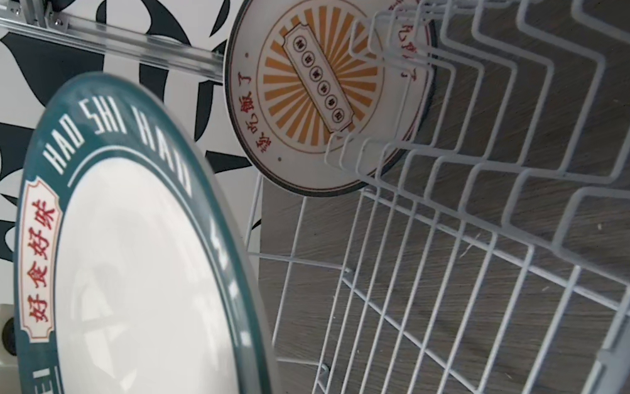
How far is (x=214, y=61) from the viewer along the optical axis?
77.8 centimetres

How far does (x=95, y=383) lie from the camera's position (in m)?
0.148

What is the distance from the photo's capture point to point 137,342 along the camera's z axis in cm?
13.0

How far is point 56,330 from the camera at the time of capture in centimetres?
16.1

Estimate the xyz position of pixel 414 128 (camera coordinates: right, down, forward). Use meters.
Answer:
(0.078, -0.051, 0.383)

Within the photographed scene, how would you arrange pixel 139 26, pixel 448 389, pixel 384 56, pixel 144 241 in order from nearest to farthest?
1. pixel 144 241
2. pixel 448 389
3. pixel 384 56
4. pixel 139 26

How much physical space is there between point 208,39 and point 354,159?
51.6 centimetres

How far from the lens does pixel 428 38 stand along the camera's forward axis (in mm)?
371

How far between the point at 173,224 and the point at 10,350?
161mm

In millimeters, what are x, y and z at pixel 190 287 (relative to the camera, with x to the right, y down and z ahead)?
(-34, 23, 107)

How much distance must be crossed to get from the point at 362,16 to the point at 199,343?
0.286 meters

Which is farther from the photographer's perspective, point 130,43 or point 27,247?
point 130,43

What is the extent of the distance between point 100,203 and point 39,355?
0.294 ft

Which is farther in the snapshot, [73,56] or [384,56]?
[73,56]

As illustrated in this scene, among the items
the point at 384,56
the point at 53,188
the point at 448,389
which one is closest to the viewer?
the point at 53,188

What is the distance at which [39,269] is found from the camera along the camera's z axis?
16.2 cm

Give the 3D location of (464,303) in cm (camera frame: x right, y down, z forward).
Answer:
(10.2, 7.2, 31.9)

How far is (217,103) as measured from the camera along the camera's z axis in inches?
30.33

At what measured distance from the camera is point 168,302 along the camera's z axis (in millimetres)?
116

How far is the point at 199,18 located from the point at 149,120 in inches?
26.86

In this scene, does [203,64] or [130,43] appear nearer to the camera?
[130,43]

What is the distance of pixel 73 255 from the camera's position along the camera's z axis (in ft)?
0.487

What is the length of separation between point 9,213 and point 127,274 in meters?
0.622
